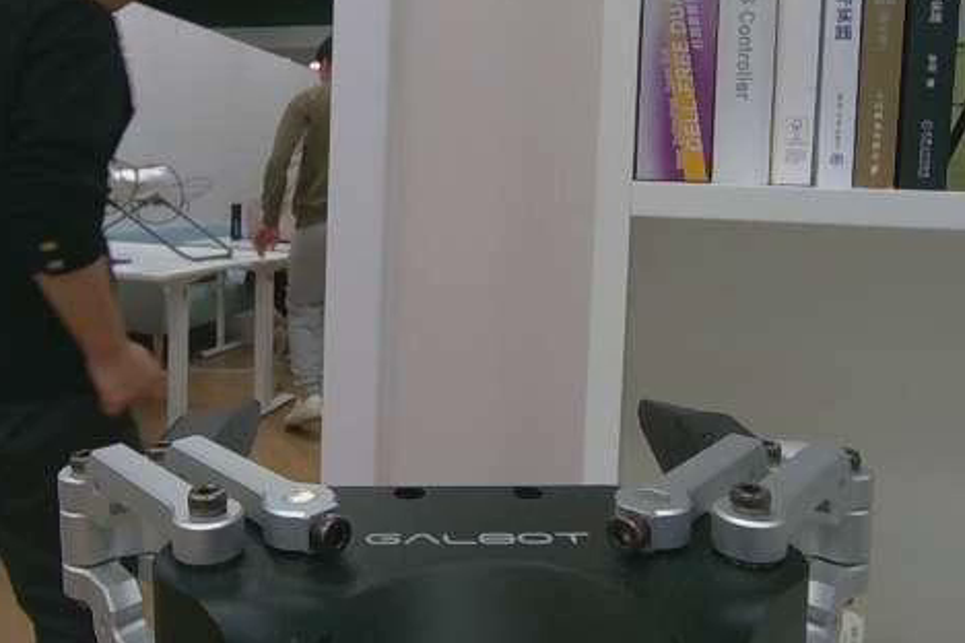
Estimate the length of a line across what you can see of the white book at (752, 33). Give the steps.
Actual size ≈ 3.0 cm
Edge pixels: (719, 32), (775, 35)
Size in pixels = √((775 - 719)² + (35 - 32)²) = 56 px
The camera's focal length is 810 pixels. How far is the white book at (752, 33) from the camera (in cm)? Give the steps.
Distance = focal length · actual size / size in pixels = 810 · 3.0 / 56 = 43.4 cm
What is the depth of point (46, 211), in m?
1.12
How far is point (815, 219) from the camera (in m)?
0.39
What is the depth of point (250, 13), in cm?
653.0
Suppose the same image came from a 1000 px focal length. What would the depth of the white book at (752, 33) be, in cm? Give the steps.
Distance = focal length · actual size / size in pixels = 1000 · 3.0 / 56 = 53.6 cm
